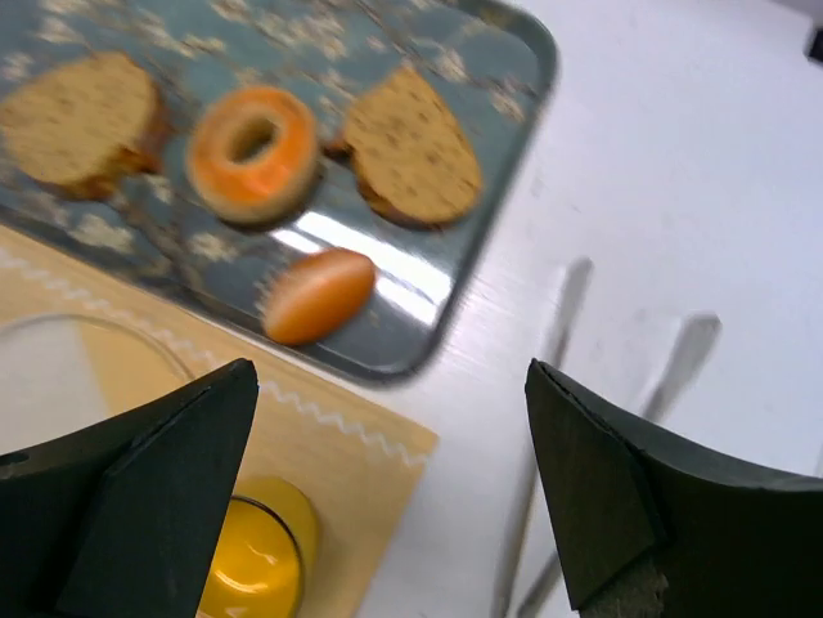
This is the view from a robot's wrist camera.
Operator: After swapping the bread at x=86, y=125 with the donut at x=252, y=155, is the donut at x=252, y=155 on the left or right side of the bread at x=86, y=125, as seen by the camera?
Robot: left
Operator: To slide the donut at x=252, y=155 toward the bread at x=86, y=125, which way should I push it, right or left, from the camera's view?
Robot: left
